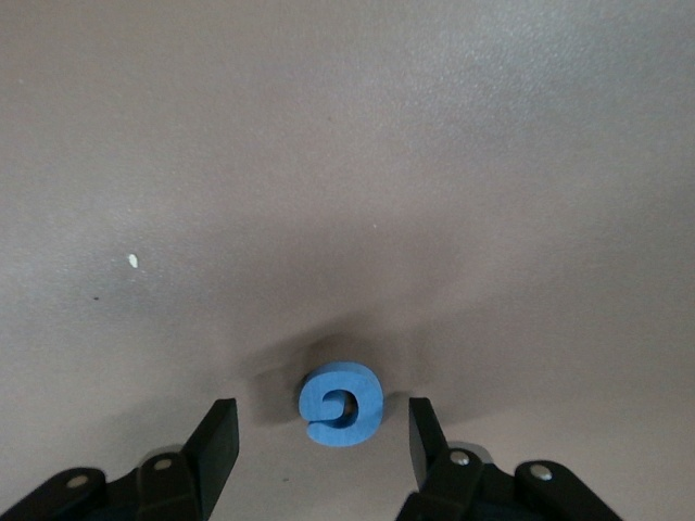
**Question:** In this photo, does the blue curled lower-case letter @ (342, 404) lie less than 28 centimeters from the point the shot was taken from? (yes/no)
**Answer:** Yes.

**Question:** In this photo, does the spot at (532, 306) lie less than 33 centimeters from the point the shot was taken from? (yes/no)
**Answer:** Yes.

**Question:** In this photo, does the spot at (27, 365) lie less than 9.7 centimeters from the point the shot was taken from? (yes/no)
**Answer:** No.

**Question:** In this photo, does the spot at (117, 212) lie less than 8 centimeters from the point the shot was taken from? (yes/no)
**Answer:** No.

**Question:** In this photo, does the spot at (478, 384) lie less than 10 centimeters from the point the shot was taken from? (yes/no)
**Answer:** No.

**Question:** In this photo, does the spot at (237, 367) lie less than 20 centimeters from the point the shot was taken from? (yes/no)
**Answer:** Yes.

